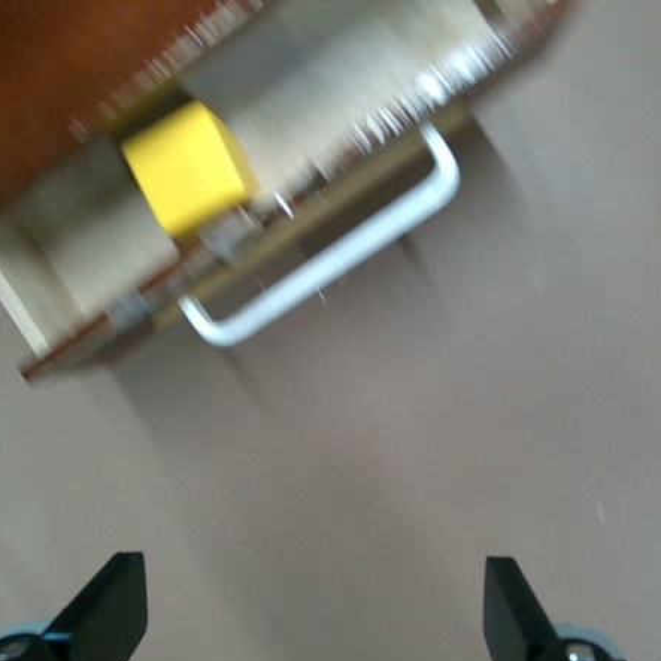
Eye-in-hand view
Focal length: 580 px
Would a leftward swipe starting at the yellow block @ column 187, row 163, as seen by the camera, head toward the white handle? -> no
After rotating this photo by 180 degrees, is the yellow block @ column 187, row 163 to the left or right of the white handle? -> right
